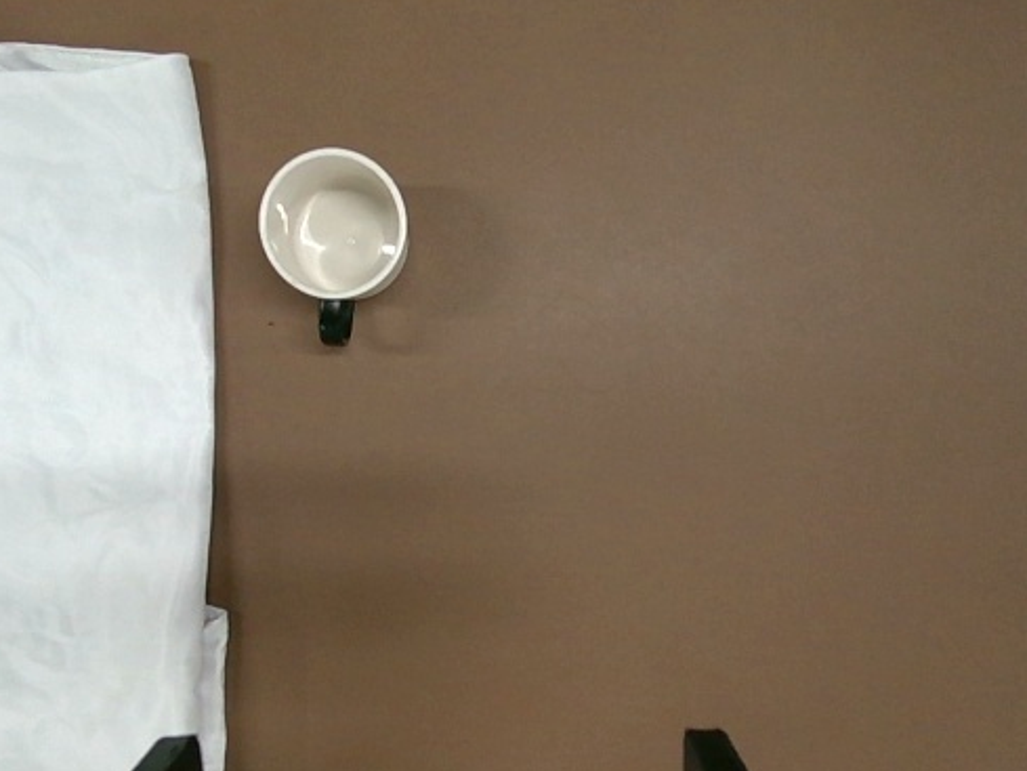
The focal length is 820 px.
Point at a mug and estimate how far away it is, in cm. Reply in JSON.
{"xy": [332, 211], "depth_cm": 59.4}
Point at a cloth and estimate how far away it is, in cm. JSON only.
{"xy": [19, 631], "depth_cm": 61.3}
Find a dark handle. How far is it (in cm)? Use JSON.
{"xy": [332, 311], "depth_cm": 54.4}
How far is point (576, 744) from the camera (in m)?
0.64
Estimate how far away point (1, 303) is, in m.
0.60
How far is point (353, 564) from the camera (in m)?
0.62
